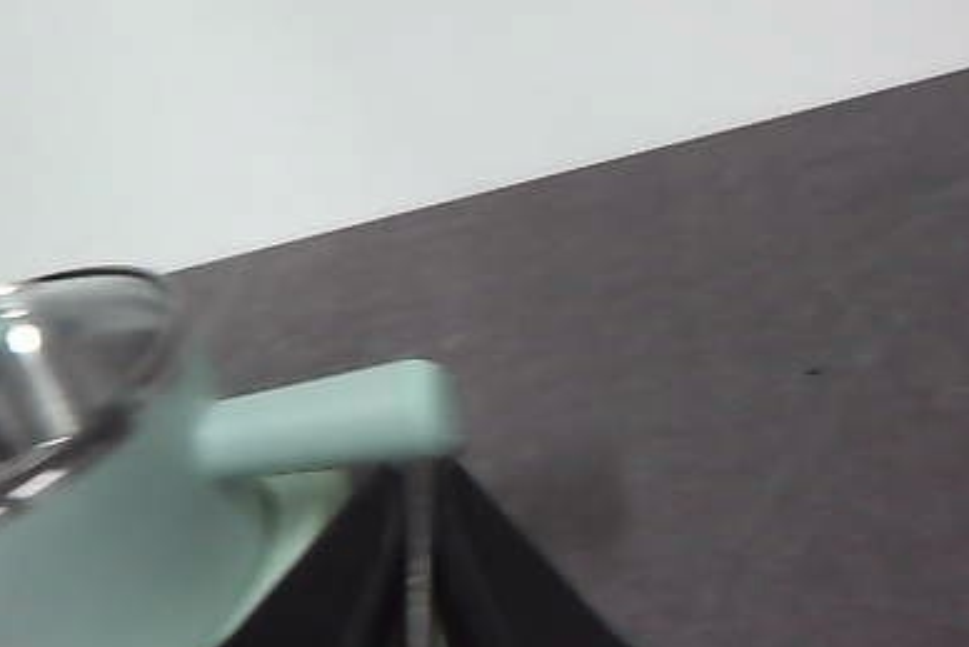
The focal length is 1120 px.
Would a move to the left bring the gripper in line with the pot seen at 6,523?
Yes
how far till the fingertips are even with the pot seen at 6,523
About 166mm
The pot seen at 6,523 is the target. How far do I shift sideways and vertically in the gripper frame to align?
116mm to the left / 122mm down
